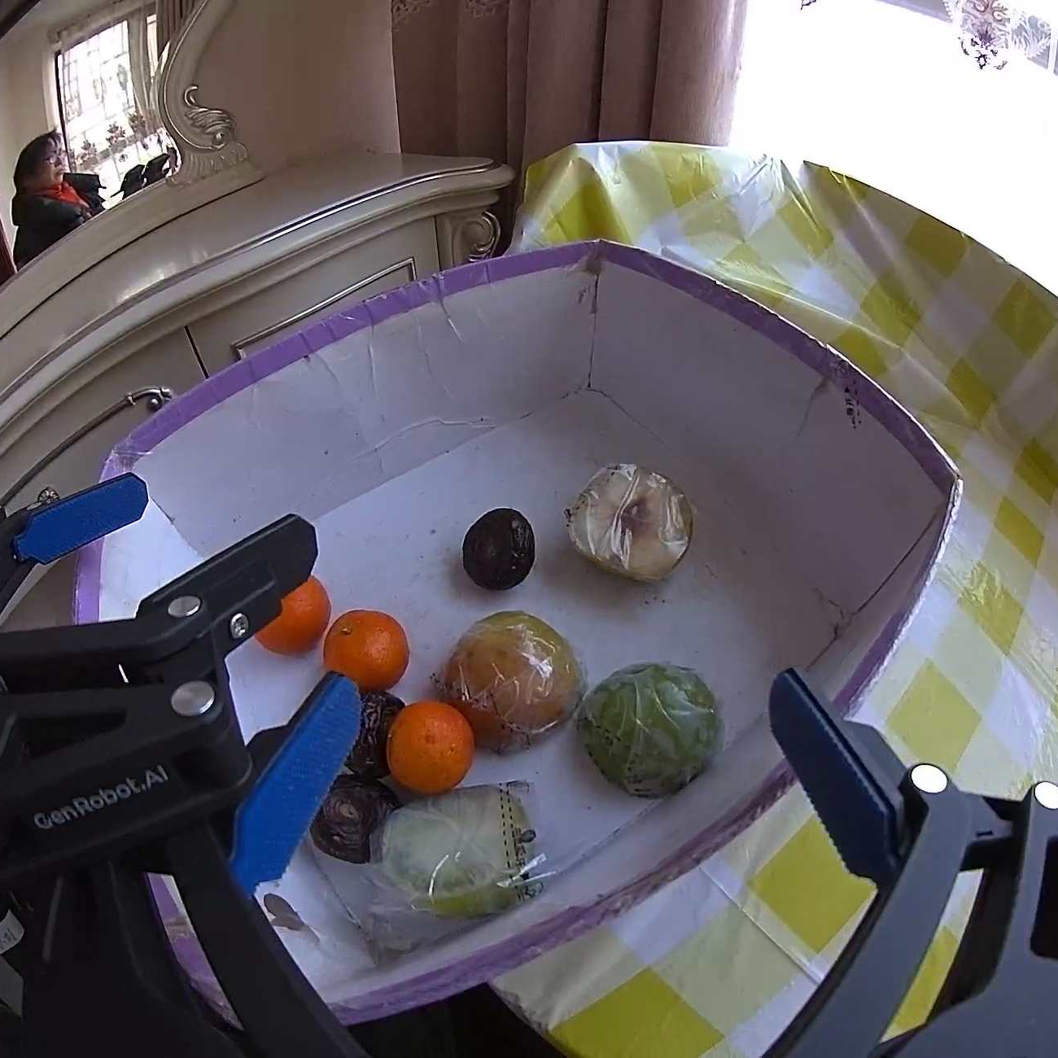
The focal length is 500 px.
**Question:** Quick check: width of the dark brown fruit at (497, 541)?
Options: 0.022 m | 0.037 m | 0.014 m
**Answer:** 0.037 m

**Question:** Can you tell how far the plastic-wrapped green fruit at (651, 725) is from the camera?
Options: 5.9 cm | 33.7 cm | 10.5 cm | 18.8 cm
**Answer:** 18.8 cm

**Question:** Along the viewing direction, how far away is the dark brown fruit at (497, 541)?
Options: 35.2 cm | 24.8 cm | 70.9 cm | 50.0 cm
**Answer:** 24.8 cm

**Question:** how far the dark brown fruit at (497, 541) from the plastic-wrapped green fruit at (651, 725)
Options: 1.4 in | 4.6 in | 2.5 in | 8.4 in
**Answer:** 4.6 in

